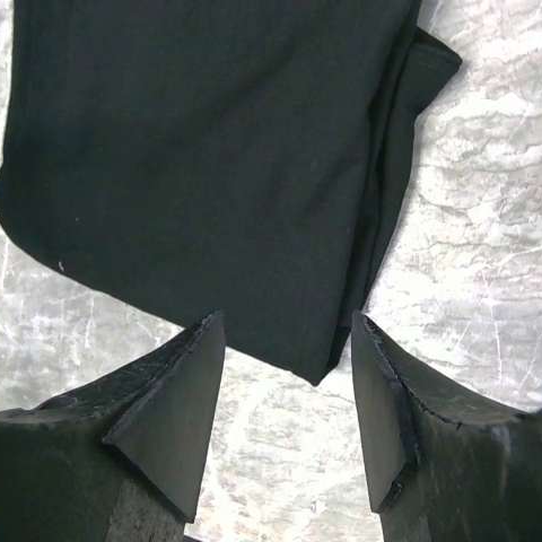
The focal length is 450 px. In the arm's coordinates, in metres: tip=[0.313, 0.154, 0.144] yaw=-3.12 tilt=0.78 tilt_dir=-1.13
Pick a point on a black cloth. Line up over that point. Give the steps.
Black cloth: pixel (208, 151)
Going straight down, the gripper lands at: (374, 264)
Offset right in the picture ≈ -0.103 m
Offset up in the picture ≈ 0.067 m
Picture right, in the arm's axes = (cos(yaw), sin(yaw)) = (cos(-3.12), sin(-3.12)) = (-1.000, -0.022)
Picture up, in the arm's axes = (-sin(yaw), cos(yaw)) = (0.022, -1.000)
Move = offset right × picture right + offset up × picture up = -0.103 × (-1.000, -0.022) + 0.067 × (0.022, -1.000) = (0.104, -0.065) m
Target = tip + move = (0.313, 0.154) + (0.104, -0.065) = (0.417, 0.089) m
Length of the move = √(0.104² + (-0.065)²) = 0.123 m
Lined up already (within 0.02 m)? 0.123 ≥ 0.02, so no
